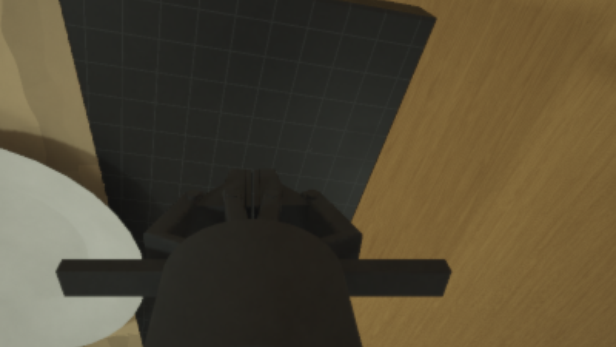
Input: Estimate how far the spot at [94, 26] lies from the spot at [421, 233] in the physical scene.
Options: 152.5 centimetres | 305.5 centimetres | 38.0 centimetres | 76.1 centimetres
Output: 152.5 centimetres
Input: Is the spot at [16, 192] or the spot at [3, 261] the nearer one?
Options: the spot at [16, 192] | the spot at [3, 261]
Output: the spot at [16, 192]
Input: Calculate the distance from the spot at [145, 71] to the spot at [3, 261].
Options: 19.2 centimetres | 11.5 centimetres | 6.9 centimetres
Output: 19.2 centimetres
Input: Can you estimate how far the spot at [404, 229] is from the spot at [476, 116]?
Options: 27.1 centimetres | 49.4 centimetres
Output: 49.4 centimetres
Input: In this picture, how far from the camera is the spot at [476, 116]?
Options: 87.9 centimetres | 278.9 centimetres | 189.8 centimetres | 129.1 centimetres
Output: 129.1 centimetres
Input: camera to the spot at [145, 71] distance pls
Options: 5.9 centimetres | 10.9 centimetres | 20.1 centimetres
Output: 20.1 centimetres
